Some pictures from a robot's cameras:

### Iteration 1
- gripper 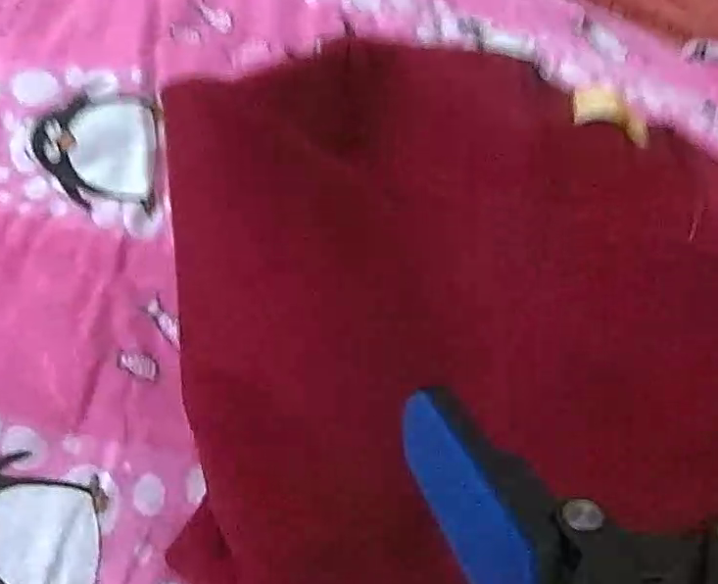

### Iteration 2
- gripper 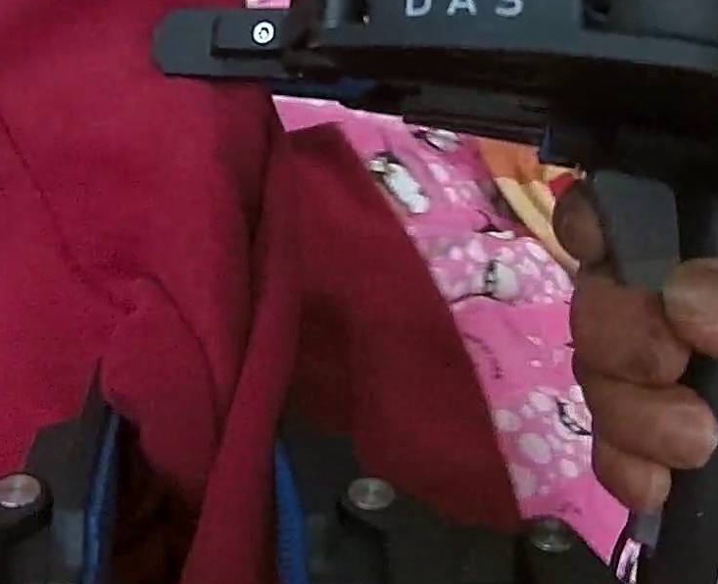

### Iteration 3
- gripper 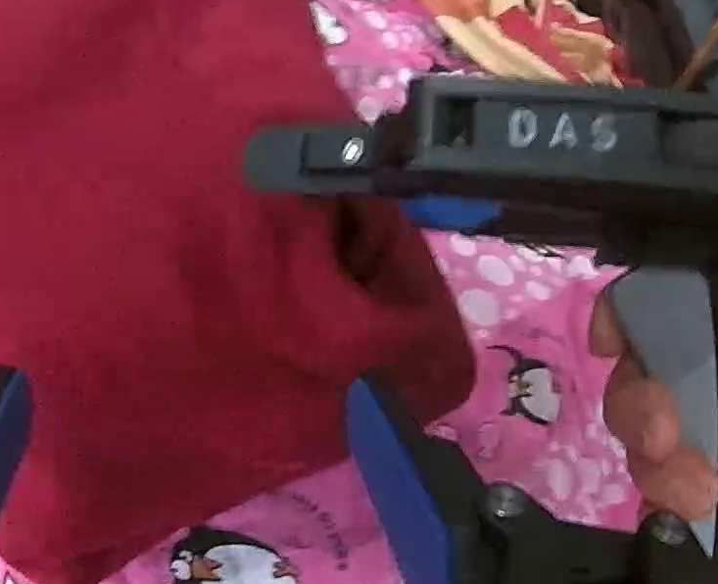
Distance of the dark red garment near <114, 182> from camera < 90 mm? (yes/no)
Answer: No
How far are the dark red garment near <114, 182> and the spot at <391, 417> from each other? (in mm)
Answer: Roughly 115 mm
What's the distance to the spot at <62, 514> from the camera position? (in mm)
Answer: Roughly 137 mm
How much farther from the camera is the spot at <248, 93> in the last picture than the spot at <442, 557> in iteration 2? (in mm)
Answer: 124 mm
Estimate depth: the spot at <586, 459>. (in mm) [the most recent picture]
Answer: Roughly 318 mm
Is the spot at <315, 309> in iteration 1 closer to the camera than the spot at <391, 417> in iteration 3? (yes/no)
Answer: No
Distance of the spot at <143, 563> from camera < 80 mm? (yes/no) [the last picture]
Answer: No
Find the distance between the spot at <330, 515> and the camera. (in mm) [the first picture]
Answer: Roughly 150 mm
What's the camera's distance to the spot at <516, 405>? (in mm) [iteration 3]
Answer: Roughly 295 mm
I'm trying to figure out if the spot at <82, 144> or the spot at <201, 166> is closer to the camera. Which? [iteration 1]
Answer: The spot at <201, 166>
